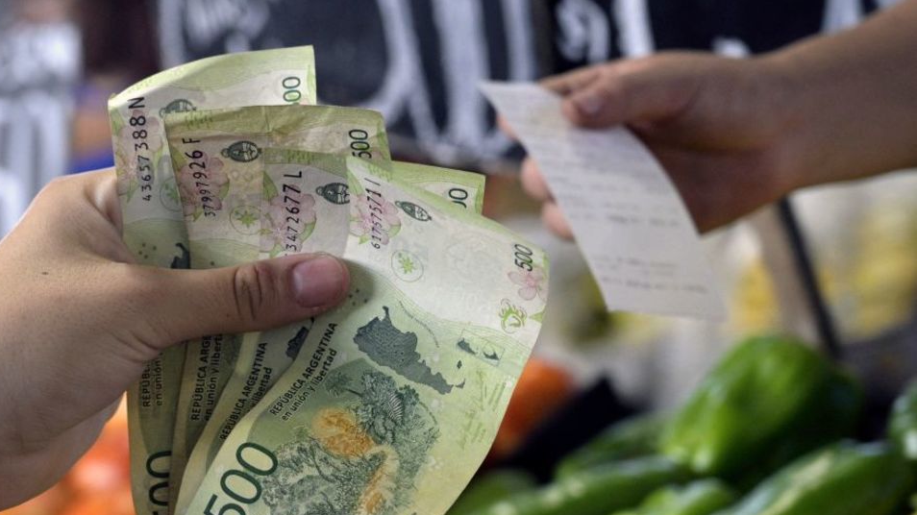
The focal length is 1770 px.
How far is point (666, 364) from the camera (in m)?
1.087
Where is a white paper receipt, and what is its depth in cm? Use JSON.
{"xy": [615, 208], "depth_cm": 65.2}
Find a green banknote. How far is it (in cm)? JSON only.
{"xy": [169, 231], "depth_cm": 54.0}
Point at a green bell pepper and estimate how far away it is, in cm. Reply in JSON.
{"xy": [557, 512], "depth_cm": 82.6}
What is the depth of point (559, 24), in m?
0.878
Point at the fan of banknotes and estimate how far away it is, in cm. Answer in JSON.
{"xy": [332, 388], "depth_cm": 53.3}
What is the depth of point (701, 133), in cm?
74.0
